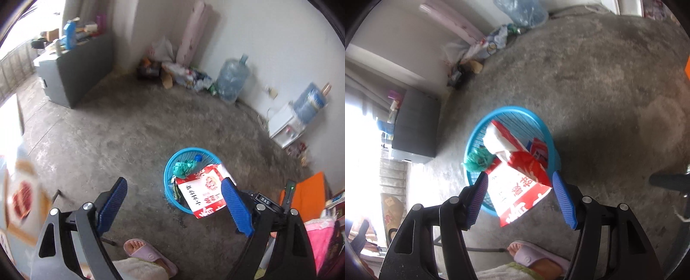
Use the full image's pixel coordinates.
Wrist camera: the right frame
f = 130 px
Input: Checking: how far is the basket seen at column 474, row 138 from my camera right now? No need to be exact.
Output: About 355 mm.
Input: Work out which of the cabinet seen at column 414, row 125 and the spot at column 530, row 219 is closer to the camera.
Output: The spot at column 530, row 219.
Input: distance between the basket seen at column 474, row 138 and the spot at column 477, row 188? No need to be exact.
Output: About 284 mm.
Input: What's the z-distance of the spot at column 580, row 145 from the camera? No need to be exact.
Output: About 397 mm.
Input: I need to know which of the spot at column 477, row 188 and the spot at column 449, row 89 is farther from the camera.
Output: The spot at column 449, row 89.
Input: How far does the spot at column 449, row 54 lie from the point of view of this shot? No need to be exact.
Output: About 856 mm.
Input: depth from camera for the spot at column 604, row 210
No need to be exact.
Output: About 65 mm.
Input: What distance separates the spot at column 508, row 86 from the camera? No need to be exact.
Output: About 632 mm.
